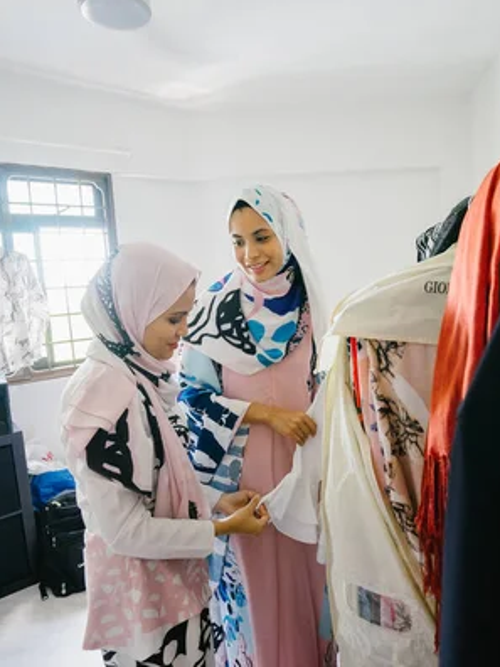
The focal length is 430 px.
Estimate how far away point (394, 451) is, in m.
0.633
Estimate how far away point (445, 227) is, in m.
0.650
